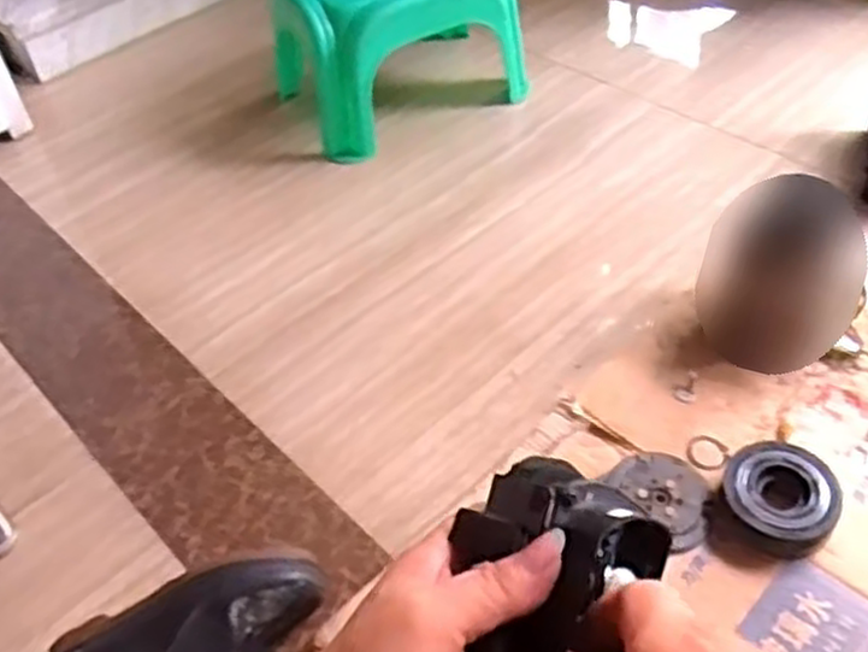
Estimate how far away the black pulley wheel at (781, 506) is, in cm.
84.5
